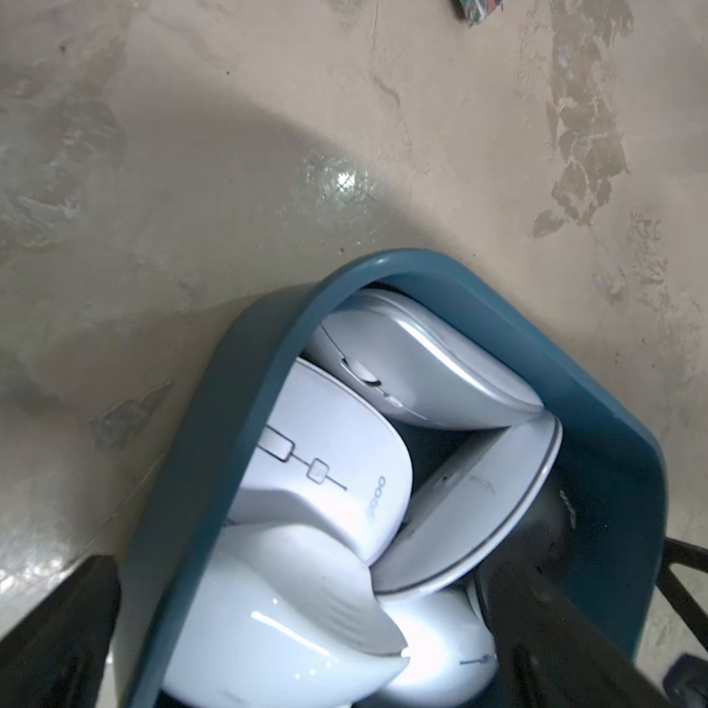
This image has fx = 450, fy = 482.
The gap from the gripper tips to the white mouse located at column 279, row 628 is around 3 centimeters.
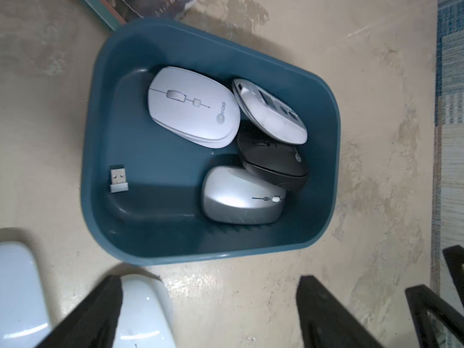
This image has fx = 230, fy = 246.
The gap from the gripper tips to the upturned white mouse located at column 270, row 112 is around 17 centimeters.
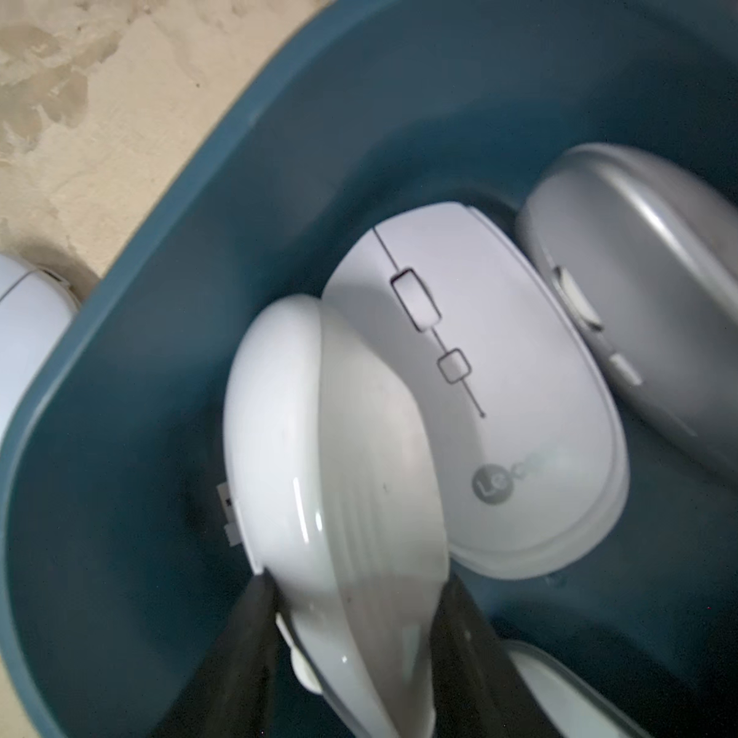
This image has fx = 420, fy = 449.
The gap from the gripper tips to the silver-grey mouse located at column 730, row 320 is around 9 centimeters.
